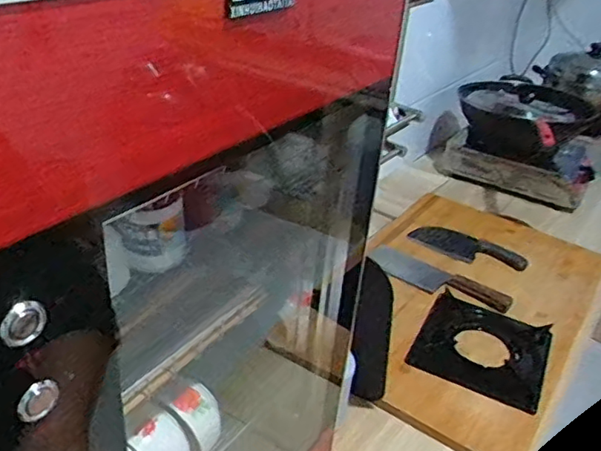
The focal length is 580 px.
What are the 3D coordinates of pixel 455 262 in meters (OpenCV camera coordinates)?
(0.323, 0.076, 1.204)

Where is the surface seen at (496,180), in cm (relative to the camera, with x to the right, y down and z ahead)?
(51.2, -11.8, 151.7)

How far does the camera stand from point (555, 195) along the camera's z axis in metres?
1.483

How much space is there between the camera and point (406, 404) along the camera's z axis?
867 millimetres

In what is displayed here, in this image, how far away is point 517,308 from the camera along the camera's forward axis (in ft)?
3.527

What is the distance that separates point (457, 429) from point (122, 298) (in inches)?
20.38

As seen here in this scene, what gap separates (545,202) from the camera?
148.4cm

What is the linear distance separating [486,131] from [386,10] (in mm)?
1181

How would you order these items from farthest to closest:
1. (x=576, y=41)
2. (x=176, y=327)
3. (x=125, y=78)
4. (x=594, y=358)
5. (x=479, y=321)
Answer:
(x=576, y=41)
(x=594, y=358)
(x=479, y=321)
(x=176, y=327)
(x=125, y=78)

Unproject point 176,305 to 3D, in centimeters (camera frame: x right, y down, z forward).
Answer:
(-14.3, 9.3, 67.0)

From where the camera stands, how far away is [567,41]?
2.263 meters

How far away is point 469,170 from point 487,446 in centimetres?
87.2

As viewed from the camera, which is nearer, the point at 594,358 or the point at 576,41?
the point at 594,358

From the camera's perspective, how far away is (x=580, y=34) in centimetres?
222.3

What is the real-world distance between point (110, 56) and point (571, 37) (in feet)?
7.784

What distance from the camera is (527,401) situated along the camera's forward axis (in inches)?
34.75

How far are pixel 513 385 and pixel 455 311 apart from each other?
173 millimetres

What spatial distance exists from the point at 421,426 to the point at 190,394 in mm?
379

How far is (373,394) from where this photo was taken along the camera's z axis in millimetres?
879

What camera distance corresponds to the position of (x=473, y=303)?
43.10 inches

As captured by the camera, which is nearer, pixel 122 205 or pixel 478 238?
pixel 122 205

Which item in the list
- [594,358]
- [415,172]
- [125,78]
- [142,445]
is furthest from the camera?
[594,358]

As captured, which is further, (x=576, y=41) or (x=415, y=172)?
(x=576, y=41)
